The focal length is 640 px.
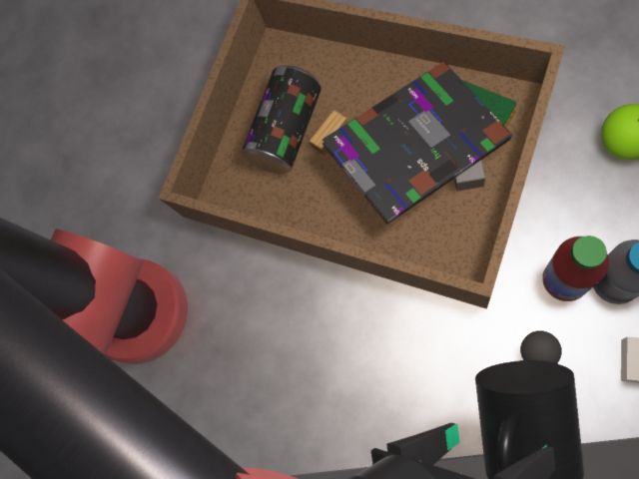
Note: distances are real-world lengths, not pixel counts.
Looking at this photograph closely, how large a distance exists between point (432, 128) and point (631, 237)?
10.03 inches

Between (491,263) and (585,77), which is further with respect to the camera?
(585,77)

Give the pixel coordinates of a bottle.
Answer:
(575,267)

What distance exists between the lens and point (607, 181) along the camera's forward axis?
2.442 feet

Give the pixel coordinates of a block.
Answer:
[325,129]

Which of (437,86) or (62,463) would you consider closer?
(62,463)

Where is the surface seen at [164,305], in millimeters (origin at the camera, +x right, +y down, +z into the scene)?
(-187, 80, 772)

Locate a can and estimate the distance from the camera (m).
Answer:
(282, 119), 0.773 m

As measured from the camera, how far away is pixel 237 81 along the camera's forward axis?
0.849 metres

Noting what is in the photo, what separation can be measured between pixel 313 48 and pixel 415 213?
27.3 cm

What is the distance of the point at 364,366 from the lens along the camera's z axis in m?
0.741

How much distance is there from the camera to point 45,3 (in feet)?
3.213

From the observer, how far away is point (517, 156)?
77.0 cm

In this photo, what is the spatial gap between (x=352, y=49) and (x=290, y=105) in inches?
5.58

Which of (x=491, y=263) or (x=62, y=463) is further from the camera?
(x=491, y=263)

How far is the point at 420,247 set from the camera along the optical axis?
30.03 inches

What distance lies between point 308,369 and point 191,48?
48.0 centimetres

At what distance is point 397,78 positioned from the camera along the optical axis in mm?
828

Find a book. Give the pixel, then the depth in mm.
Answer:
[415, 141], 740 mm

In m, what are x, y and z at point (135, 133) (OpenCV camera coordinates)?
(-0.255, -0.147, 0.886)

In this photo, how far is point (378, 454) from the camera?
48.1 cm
